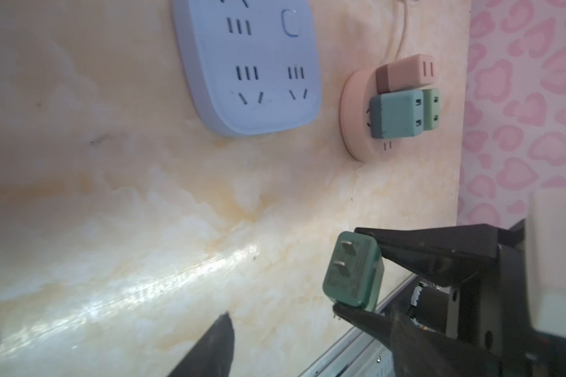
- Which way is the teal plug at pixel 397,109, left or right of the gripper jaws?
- Right
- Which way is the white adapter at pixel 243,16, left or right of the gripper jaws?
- Left
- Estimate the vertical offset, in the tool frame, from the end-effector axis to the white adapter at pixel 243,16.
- 10.9 centimeters up
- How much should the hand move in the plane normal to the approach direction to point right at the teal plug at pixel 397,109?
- 8.7 centimeters right, then 4.6 centimeters up
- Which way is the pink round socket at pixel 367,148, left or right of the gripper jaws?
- Right
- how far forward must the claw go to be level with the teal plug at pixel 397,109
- 18.1 centimeters
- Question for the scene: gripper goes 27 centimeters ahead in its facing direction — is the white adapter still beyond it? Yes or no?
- No
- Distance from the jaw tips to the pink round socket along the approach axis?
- 19.2 centimeters
